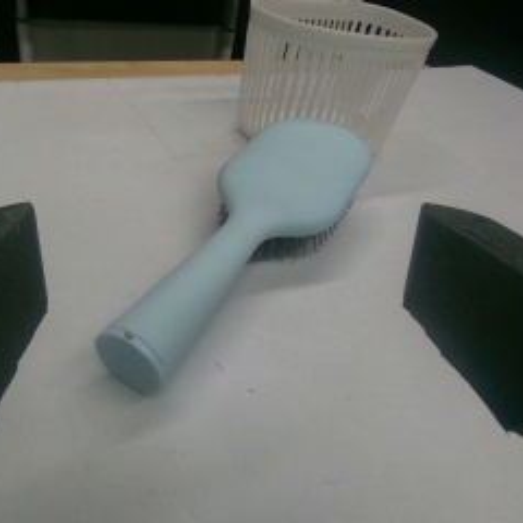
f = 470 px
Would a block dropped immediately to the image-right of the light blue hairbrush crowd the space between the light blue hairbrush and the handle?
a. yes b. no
b.
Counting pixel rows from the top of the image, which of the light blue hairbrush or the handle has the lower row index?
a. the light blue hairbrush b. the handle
a.
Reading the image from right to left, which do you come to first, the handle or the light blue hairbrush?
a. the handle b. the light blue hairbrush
b.
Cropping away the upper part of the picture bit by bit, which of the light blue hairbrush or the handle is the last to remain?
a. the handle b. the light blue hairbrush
a.
